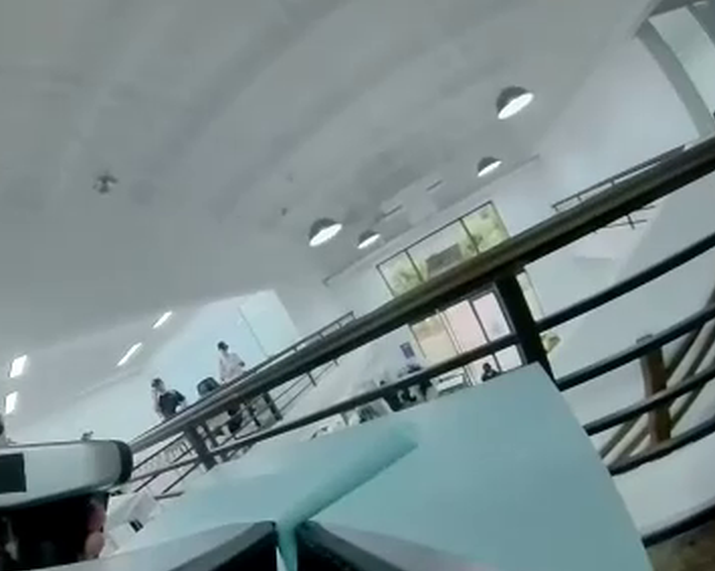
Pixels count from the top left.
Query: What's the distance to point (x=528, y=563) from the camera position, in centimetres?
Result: roughly 23.0 centimetres
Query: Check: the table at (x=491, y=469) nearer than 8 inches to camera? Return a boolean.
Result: false
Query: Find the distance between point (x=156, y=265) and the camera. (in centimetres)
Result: roughly 362.8 centimetres
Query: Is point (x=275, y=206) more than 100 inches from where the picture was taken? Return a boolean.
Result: true
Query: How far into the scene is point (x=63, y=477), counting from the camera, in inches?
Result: roughly 3.1 inches
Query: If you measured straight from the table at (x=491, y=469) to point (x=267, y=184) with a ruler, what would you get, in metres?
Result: roughly 4.876 metres
